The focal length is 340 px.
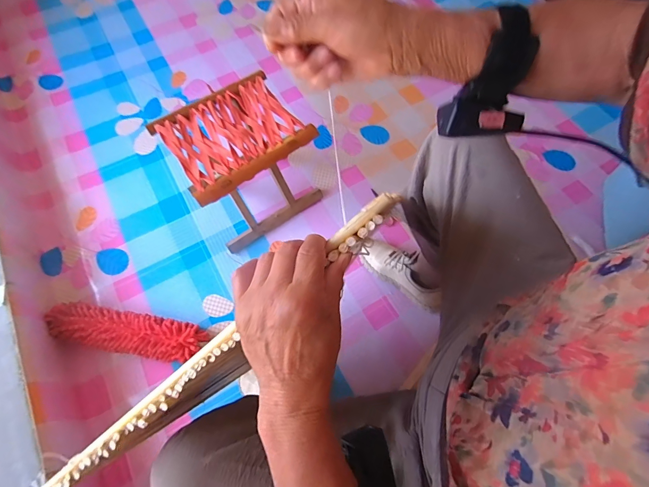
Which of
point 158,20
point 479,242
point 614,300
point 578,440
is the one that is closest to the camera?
point 578,440

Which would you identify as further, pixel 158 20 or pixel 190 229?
pixel 158 20

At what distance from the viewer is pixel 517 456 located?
229 millimetres

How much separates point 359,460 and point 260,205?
0.748 m

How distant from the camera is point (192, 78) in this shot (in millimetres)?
1092

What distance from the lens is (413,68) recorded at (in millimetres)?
286

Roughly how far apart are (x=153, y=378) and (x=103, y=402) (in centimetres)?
11.1

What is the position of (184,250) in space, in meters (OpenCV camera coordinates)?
(-0.354, 0.017, 0.866)

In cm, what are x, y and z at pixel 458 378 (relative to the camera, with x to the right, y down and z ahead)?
(13.8, 13.9, 35.2)

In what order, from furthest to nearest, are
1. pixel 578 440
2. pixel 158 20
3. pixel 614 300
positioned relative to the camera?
pixel 158 20 > pixel 614 300 > pixel 578 440

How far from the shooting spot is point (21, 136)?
98.2 cm

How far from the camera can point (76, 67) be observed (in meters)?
1.087

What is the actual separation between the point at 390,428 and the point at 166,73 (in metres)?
1.191

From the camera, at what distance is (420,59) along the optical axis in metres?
0.279

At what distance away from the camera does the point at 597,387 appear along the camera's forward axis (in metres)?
0.209

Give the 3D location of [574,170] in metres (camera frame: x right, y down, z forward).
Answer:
(0.677, -0.196, 0.924)

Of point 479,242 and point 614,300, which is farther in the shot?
point 479,242

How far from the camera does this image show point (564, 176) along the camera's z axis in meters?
0.914

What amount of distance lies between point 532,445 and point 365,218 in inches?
7.43

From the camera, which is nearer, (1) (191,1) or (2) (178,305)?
(2) (178,305)

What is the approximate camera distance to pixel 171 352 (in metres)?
0.715

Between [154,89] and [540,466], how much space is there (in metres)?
1.245

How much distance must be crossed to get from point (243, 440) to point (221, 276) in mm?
534
